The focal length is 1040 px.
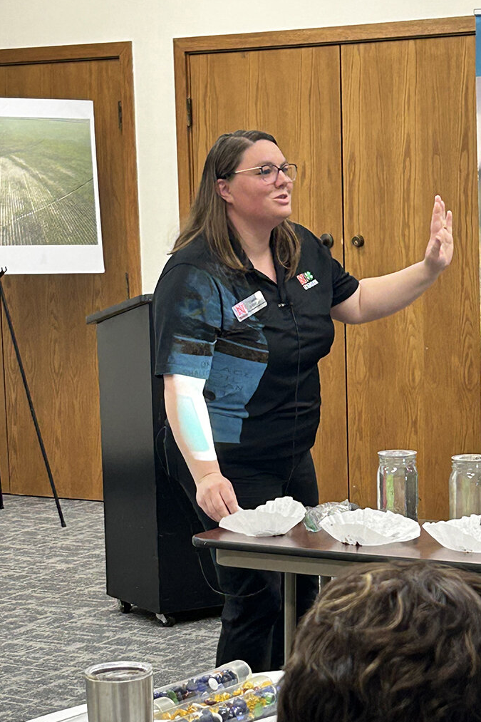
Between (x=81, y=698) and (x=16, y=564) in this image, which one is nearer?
(x=81, y=698)

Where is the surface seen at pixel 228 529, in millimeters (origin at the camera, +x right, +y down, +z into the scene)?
(-23, 320, 1978)

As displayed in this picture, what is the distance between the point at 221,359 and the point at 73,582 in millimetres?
1982

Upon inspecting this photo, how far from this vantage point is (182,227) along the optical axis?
7.94ft

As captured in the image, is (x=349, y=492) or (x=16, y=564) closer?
(x=16, y=564)

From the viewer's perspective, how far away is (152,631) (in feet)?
10.9

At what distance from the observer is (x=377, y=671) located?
620 mm

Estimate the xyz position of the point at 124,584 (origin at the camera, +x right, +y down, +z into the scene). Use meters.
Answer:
(-0.39, 0.76, 3.51)

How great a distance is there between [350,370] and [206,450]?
2.93m

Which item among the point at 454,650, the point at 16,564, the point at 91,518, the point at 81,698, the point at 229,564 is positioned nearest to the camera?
the point at 454,650

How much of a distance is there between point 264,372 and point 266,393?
5cm

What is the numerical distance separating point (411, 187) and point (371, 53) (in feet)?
2.15

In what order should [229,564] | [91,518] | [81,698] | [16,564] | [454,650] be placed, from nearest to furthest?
[454,650]
[229,564]
[81,698]
[16,564]
[91,518]

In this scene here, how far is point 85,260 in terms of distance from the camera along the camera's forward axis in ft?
16.8

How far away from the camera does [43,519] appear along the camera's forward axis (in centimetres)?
506

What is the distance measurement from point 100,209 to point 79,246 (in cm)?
36

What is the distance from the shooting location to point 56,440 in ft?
18.3

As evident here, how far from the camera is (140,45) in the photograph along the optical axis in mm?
5252

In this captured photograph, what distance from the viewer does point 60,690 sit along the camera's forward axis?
9.25 ft

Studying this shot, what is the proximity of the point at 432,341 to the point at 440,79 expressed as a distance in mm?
1206

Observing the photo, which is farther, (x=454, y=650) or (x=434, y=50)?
(x=434, y=50)

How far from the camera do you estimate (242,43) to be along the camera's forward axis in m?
5.07

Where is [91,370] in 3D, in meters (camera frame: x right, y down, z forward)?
(-0.78, 0.05, 5.48)
